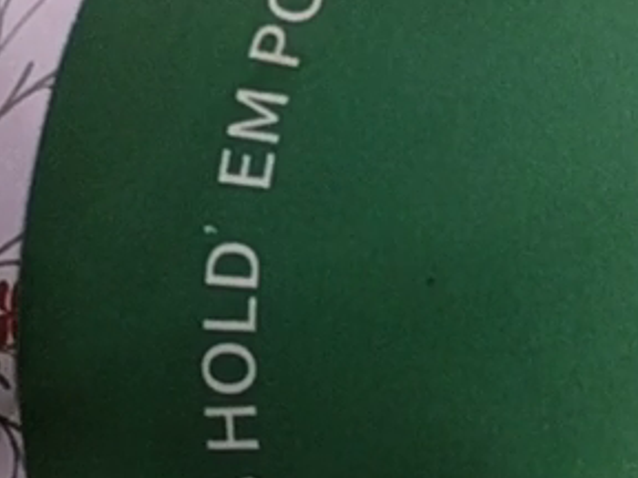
- For my depth test, please say which of the spot at (597, 434) and the spot at (18, 113) is the farther object.
= spot at (18, 113)
- Report the depth difference of the spot at (67, 29) with respect to the spot at (368, 381). Answer in inches. Digits only.
= 1.1
- Please tell me the depth of the spot at (300, 295) as seen from the camera. Answer in inches. Digits only.
= 5.3
- What's the distance from my viewpoint to the spot at (176, 335) (inches)? Digits only.
= 5.5
- The spot at (337, 198) is less than 9 inches from camera, true?
= Yes
- distance the spot at (368, 381) and the spot at (18, 113)
Answer in inches. Digits only.
= 3.8
